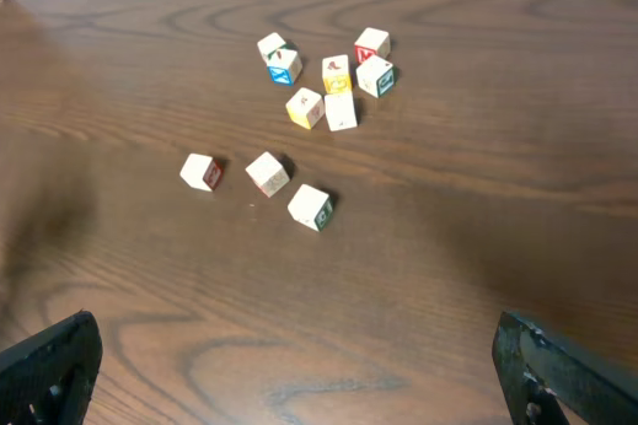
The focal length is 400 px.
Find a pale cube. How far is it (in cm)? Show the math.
Location: (309, 205)
Opposite edges: (293, 198), (329, 216)
Apparent size = √((329 − 293)² + (216 − 198)²) = 40 px
Actual size ≈ 4.0 cm
Depth = focal length × actual size / apparent size = 400 × 4.0 / 40 = 40.0 cm
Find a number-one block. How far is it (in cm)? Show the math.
Location: (202, 172)
Opposite edges: (186, 163), (218, 181)
Apparent size = √((218 − 186)² + (181 − 163)²) = 37 px
Actual size ≈ 4.1 cm
Depth = focal length × actual size / apparent size = 400 × 4.1 / 37 = 44.3 cm
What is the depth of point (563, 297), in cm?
31.3
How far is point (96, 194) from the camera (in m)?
0.51
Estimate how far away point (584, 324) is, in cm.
30.0
